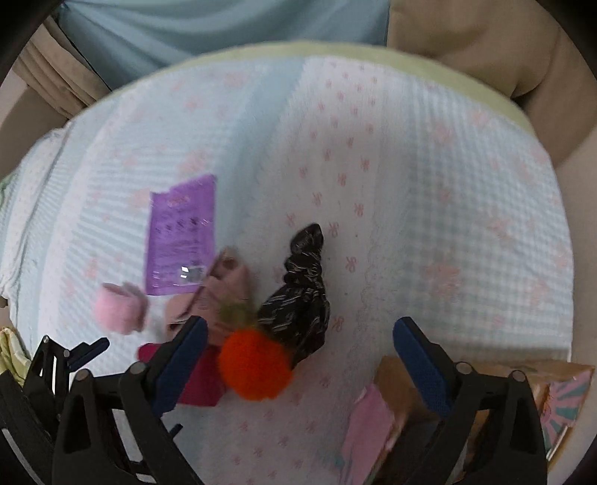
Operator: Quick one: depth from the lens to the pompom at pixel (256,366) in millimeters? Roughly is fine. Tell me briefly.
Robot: Estimated at 141 millimeters.
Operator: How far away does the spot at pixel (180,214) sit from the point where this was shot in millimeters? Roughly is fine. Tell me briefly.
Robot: That's 230 millimeters.
